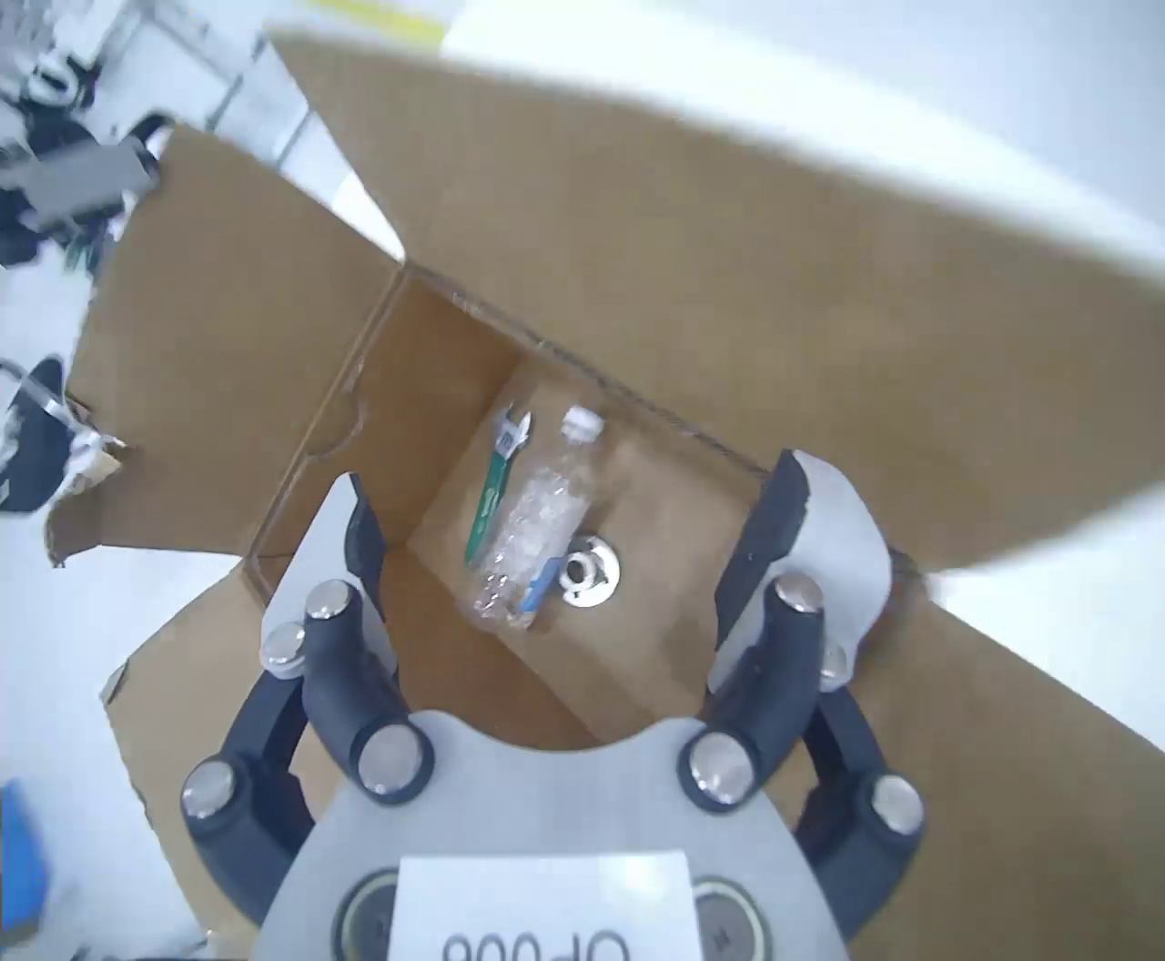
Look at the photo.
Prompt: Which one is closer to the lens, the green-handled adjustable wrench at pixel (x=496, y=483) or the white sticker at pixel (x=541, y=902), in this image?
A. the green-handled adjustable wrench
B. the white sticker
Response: B. the white sticker

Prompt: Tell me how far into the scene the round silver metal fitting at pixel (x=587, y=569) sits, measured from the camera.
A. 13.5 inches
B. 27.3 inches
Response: A. 13.5 inches

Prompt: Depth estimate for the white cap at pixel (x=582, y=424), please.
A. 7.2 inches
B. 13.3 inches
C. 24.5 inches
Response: B. 13.3 inches

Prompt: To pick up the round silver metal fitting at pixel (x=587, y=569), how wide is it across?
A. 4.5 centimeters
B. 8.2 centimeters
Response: A. 4.5 centimeters

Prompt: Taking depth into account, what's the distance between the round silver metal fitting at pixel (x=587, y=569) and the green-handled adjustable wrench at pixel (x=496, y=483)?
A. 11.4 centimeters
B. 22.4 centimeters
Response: A. 11.4 centimeters

